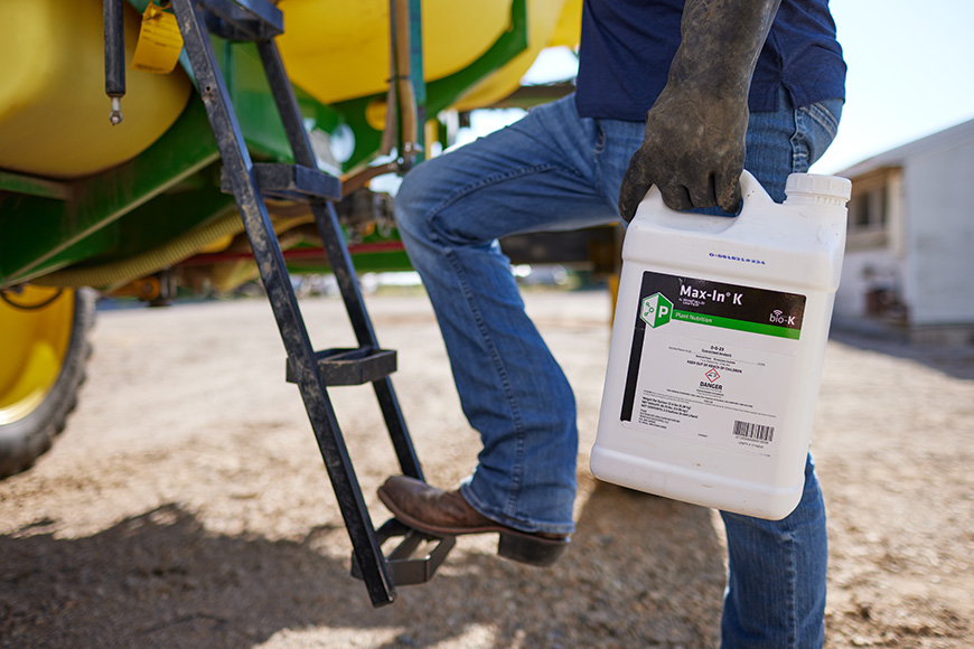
### Looking at the picture, what's the actual width of the white plastic jug?
Options: 22 cm | 39 cm
22 cm

### How far does the camera sit from the denim jean leg at pixel (493, 303)?
Options: 60 cm | 208 cm | 112 cm | 388 cm
112 cm

### Give your best guess for how wide the denim jean leg at pixel (493, 303) is.
Options: 15 cm | 25 cm | 42 cm | 9 cm
25 cm

